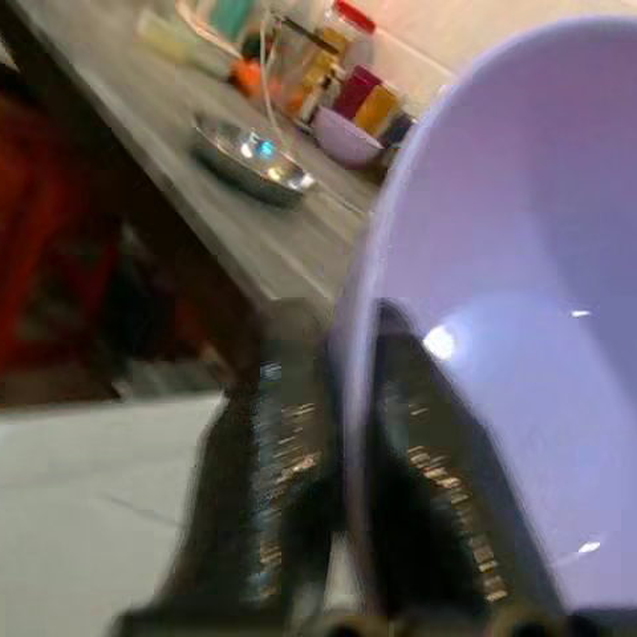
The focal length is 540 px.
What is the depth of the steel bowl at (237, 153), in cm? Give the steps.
Actual size ≈ 13.1 cm
Opposite edges: (194, 128), (305, 193)
Apparent size = √((305 - 194)² + (193 - 128)²) = 129 px
Depth = focal length × actual size / apparent size = 540 × 13.1 / 129 = 54.8 cm
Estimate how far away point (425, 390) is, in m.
0.064
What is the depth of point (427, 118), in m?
0.074
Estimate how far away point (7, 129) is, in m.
0.874
